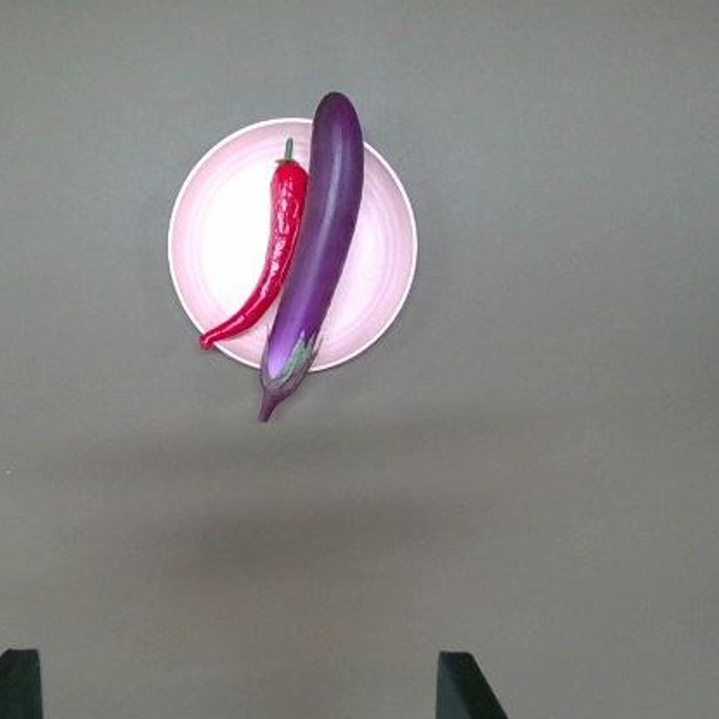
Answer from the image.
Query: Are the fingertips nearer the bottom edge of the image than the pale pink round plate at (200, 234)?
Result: Yes.
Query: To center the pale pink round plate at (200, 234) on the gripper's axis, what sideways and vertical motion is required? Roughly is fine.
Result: Needs 0.06 metres to the left and 0.17 metres up to point at the pale pink round plate.
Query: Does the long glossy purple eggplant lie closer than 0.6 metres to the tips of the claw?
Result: Yes
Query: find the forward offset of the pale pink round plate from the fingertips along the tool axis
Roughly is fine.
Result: Approx. 0.40 metres.
